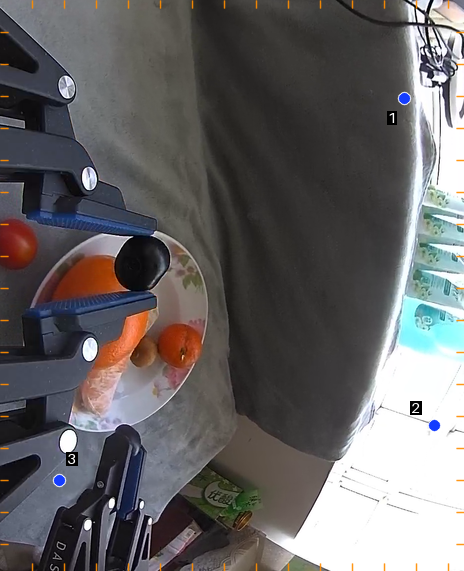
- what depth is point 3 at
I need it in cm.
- 22.3 centimeters or so.
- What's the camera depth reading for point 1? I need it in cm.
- 17.4 centimeters or so.
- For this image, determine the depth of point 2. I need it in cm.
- Point 2 sits about 108.6 centimeters away.
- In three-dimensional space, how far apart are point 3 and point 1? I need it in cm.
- About 46.1 centimeters.
